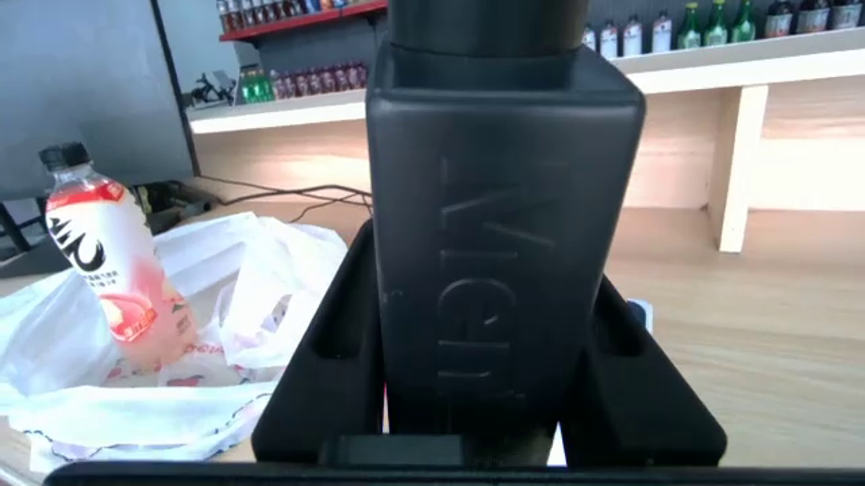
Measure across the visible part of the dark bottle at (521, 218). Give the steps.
Physical size ≈ 3.4 cm
Opposite edges: (375, 218), (616, 218)
Size in pixels = 616 − 375 = 241 px
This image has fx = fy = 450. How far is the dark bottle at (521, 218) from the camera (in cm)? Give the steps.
Depth = focal length × physical size / size in pixels = 450 × 3.4 / 241 = 6.3 cm
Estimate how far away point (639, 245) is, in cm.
46.7
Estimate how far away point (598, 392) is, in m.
0.072
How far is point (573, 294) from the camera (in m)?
0.069
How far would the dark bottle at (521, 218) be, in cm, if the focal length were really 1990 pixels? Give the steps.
Depth = focal length × physical size / size in pixels = 1990 × 3.4 / 241 = 28.1 cm
